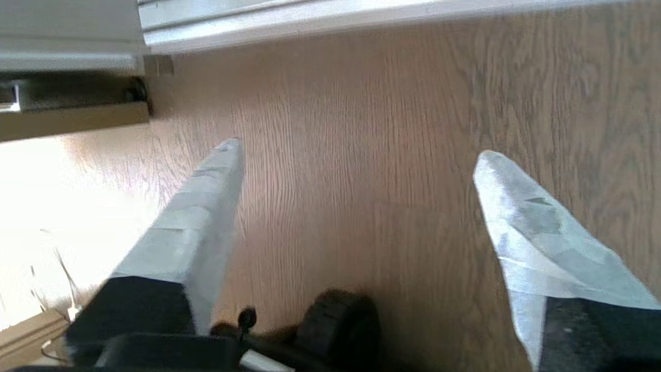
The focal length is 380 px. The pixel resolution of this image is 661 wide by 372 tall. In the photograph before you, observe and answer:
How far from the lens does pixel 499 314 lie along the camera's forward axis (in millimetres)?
471

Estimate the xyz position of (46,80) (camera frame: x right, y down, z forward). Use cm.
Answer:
(-50.3, -18.6, 65.8)

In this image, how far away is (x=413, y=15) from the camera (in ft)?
1.233

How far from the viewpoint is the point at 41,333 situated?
1449mm

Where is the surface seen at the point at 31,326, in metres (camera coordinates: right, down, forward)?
(-1.174, 0.552, 1.481)

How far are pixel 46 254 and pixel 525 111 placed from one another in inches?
66.98

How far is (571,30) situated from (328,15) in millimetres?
241

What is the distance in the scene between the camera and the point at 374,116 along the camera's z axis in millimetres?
495

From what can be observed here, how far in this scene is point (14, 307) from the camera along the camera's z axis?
2.027 m

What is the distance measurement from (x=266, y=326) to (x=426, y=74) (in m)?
0.559

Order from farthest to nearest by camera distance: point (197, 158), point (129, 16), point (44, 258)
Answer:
point (44, 258) → point (197, 158) → point (129, 16)

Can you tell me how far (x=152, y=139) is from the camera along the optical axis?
79.5 cm

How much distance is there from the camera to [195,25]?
1.765ft

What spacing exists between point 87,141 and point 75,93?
0.294 m

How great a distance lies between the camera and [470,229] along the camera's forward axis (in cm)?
46.5

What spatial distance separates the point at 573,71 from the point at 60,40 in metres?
0.647

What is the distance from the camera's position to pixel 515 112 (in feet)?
1.317

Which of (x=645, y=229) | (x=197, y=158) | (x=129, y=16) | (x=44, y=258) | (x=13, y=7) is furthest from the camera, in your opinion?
(x=44, y=258)

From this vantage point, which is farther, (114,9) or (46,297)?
(46,297)

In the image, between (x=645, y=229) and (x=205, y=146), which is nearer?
(x=645, y=229)

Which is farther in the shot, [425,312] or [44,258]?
[44,258]

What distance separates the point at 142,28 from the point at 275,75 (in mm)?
247

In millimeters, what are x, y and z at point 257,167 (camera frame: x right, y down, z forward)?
(-122, -31, 642)
